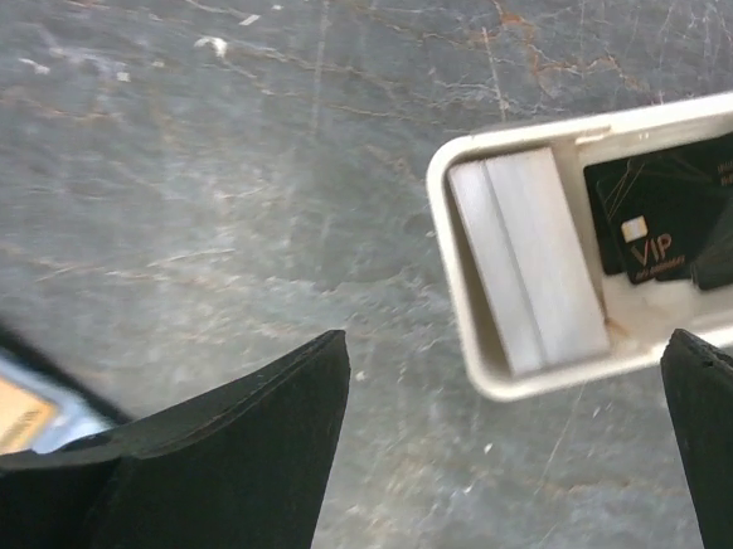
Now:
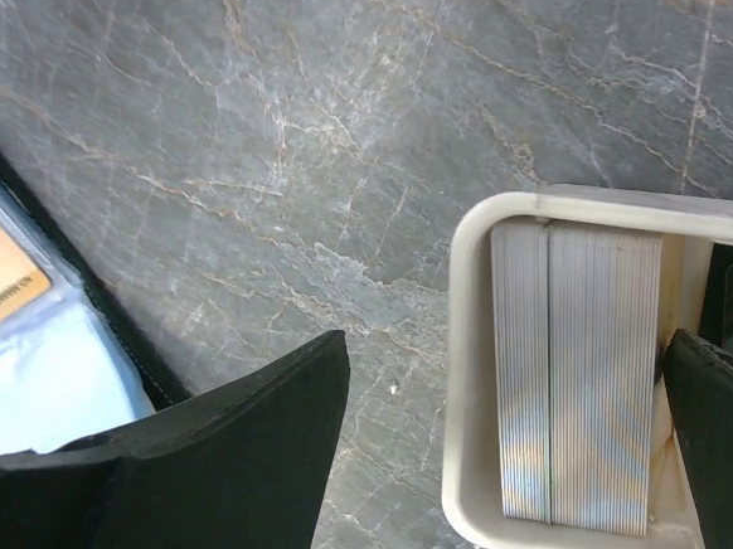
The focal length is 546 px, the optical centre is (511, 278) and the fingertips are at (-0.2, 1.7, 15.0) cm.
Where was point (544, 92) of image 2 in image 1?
[402, 121]
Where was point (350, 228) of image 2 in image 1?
[293, 257]
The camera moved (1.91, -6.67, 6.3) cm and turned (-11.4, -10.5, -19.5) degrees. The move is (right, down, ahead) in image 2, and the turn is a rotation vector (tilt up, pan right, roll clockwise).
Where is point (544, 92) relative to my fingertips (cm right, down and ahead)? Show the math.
Same point in image 1: (402, 121)
Lens distortion: small
Corrected for the turn = (402, 121) rotated by (11.4, 10.5, 19.5) degrees = (579, -14)
Disparity in y = -14 - 92 = -106 px
Pixels from centre = -14 - 278 = -292 px
Depth = (focal length * move down - pixels from centre * move ahead) / disparity = (546 * (-6.67) - (-292) * 6.3) / (-106) = (-3641.82 - (-1839.6)) / (-106) = -1802.22 / (-106) = 17.0 cm
Right of the camera = (x - centre x) * depth / focal length = (544 - 511) * 17.0 / 546 = 1.0 cm
Down from the camera = (y - centre y) * depth / focal length = (92 - 278) * 17.0 / 546 = -5.8 cm
From the fingertips = (right, down, depth) - fingertips = (1.0, -5.8, 17.0) - (-0.2, 1.7, 15.0) = (1.2, -7.5, 2.0) cm
Is that point where the fingertips would close? no
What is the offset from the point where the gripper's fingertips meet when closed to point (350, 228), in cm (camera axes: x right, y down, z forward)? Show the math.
Same point in image 1: (293, 257)
Lens distortion: small
Corrected for the turn = (293, 257) rotated by (11.4, 10.5, 19.5) degrees = (432, 97)
Disparity in y = 97 - 228 = -131 px
Pixels from centre = 97 - 278 = -181 px
Depth = (focal length * move down - pixels from centre * move ahead) / disparity = (546 * (-6.67) - (-181) * 6.3) / (-131) = (-3641.82 - (-1140.3)) / (-131) = -2501.52 / (-131) = 19.1 cm
Right of the camera = (x - centre x) * depth / focal length = (350 - 511) * 19.1 / 546 = -5.6 cm
Down from the camera = (y - centre y) * depth / focal length = (228 - 278) * 19.1 / 546 = -1.7 cm
From the fingertips = (right, down, depth) - fingertips = (-5.6, -1.7, 19.1) - (-0.2, 1.7, 15.0) = (-5.4, -3.4, 4.1) cm
Is that point where the fingertips would close? no
